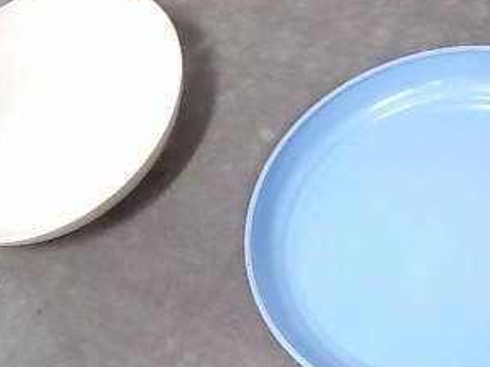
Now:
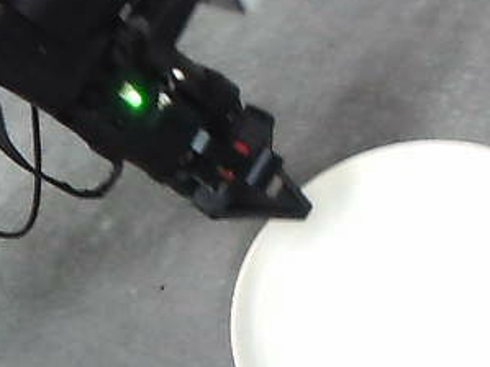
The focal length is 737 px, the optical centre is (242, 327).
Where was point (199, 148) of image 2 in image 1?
moved
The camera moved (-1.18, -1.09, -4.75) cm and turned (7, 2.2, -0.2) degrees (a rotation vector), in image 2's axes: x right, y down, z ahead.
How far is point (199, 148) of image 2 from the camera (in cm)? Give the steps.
In image 1: it moved, so can't triangulate
Depth by eye: about 38.6 cm
